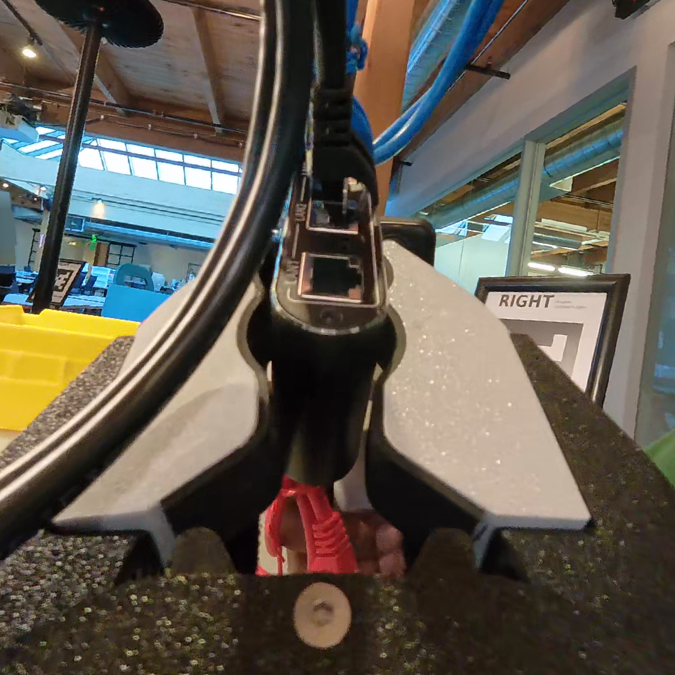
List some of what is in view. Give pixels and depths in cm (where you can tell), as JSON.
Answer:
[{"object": "black switch", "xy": [326, 389], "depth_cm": 9.9}, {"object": "black cord", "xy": [333, 121]}]

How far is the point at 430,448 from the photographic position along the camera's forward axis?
74mm

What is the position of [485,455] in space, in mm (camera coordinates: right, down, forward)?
(21, 16, 73)

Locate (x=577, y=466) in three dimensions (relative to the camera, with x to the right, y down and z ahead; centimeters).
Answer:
(3.4, 1.8, 7.3)

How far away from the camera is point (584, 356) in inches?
25.50

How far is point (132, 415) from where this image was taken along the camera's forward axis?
6.4 cm

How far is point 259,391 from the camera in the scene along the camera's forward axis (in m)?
0.082

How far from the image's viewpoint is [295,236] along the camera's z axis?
0.100 metres

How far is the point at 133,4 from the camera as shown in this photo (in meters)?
1.388

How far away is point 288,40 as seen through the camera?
0.064m

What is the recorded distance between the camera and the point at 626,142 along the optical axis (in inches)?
87.68
